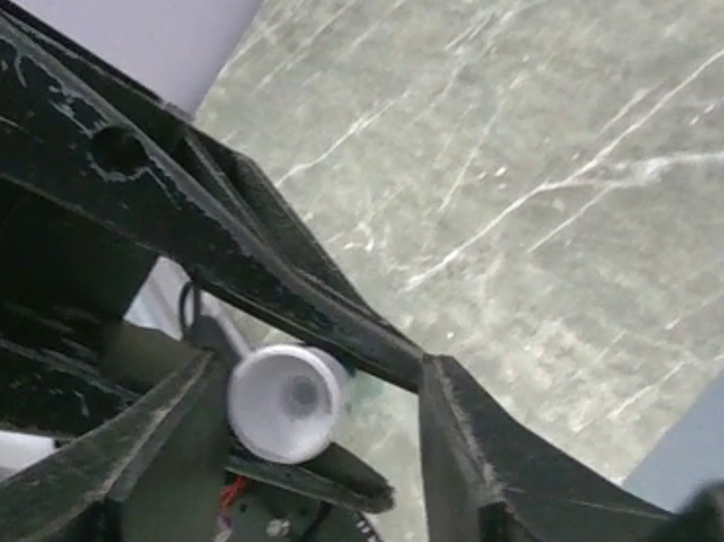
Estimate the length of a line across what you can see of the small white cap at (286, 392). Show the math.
True span ≈ 2.1 cm
Edge pixels: (286, 345), (286, 462)
Apparent span = 462 - 345 = 117 px
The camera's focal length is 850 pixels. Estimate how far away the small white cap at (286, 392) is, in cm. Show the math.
Depth = focal length × true span / apparent span = 850 × 2.1 / 117 = 15.3 cm
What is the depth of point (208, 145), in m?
0.188
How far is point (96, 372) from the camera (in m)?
0.147
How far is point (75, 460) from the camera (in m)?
0.094
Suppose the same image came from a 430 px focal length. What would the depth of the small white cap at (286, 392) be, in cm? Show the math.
Depth = focal length × true span / apparent span = 430 × 2.1 / 117 = 7.7 cm
